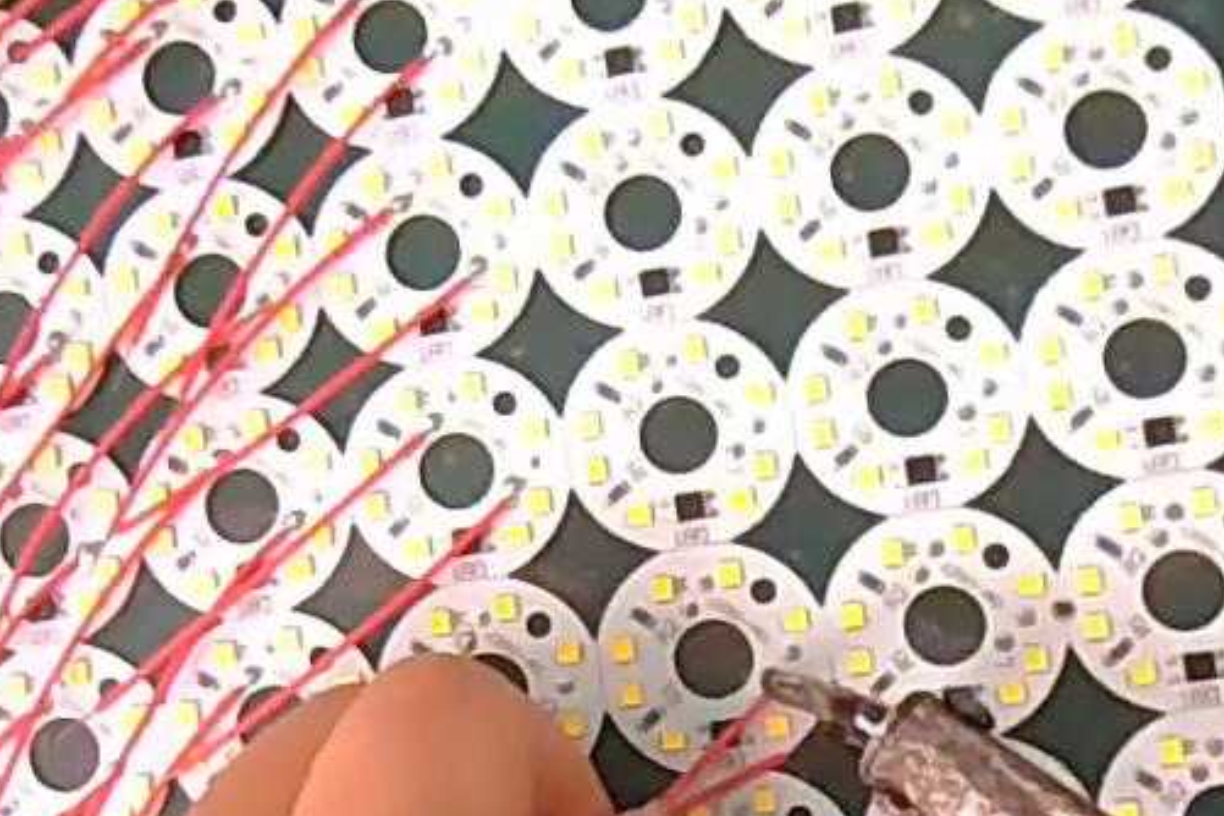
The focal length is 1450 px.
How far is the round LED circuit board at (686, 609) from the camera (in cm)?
19.5
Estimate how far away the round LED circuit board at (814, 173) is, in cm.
19.4
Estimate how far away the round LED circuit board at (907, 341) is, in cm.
19.3
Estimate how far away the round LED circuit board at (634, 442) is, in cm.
19.6
